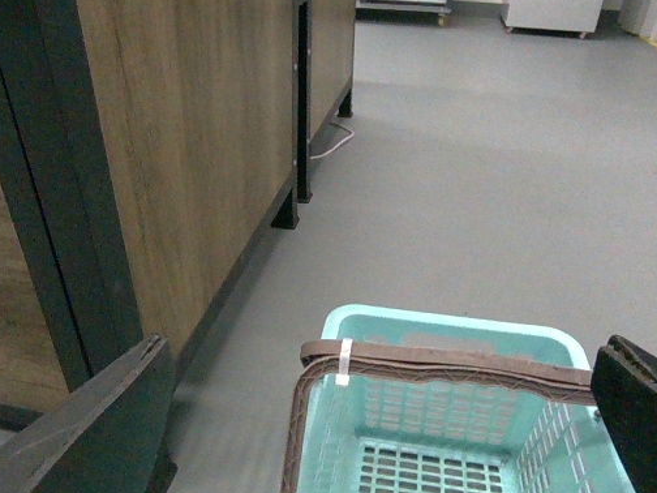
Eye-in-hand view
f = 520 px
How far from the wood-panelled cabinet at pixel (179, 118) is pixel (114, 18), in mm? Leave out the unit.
143
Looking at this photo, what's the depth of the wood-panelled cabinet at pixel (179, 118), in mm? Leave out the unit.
534
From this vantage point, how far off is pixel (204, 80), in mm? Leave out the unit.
582
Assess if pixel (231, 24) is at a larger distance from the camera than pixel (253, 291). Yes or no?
no
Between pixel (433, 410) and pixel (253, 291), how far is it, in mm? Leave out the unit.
437
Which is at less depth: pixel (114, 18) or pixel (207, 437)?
pixel (114, 18)
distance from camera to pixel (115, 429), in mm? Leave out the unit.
78
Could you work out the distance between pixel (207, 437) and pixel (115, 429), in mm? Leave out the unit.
658
